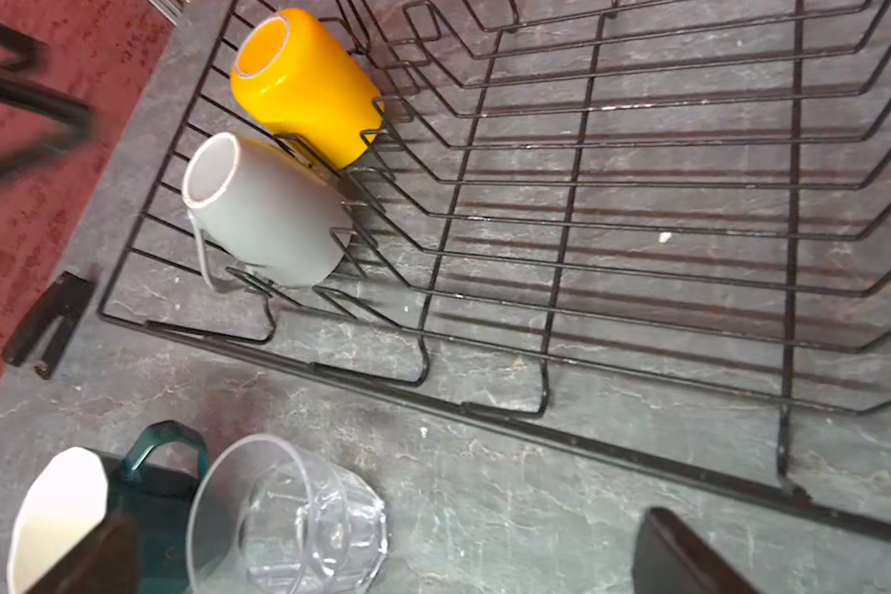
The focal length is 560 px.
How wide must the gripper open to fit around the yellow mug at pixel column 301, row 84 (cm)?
~7.7 cm
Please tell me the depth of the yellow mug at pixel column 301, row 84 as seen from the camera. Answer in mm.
~390 mm
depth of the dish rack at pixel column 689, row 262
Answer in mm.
~316 mm
